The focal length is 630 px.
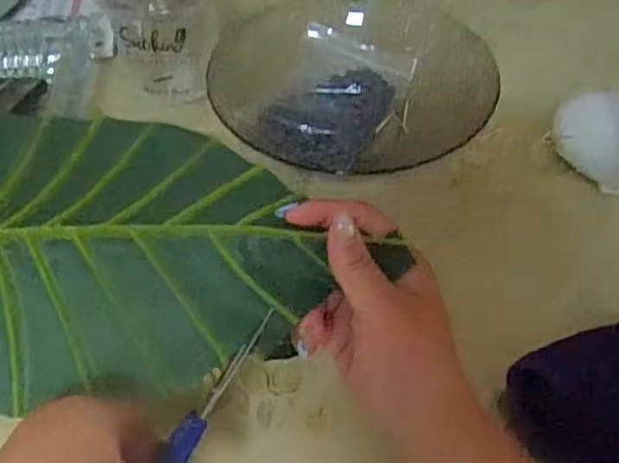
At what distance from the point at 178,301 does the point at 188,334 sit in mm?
16

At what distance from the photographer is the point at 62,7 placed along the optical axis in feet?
2.032

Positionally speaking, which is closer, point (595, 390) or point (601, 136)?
point (595, 390)

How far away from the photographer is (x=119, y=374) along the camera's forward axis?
0.958 ft

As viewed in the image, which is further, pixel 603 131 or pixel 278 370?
pixel 603 131

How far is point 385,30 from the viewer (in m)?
0.534

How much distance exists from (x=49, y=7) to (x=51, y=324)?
1.417 ft

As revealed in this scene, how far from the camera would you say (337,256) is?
29.1 centimetres

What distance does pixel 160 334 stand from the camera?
29.2 cm

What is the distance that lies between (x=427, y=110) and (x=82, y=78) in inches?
11.05

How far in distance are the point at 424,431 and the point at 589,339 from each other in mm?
140

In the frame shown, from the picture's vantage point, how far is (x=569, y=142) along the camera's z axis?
45.3cm

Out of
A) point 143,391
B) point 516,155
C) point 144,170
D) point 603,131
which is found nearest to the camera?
point 143,391

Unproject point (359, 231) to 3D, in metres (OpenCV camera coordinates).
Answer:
(0.024, 0.000, 0.303)

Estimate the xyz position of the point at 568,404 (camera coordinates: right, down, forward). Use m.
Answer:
(0.145, 0.097, 0.351)

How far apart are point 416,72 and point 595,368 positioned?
27.6 centimetres

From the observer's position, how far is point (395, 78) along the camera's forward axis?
0.522 metres

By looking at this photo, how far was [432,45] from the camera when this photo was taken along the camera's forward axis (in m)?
0.515

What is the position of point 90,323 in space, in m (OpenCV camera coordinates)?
(-0.103, 0.043, 0.295)

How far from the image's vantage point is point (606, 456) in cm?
33.6

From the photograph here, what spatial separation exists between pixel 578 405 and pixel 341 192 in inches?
8.30

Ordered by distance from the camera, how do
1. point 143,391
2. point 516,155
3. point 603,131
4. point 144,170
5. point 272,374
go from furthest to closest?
point 516,155 → point 603,131 → point 272,374 → point 144,170 → point 143,391

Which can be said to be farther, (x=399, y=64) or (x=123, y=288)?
(x=399, y=64)
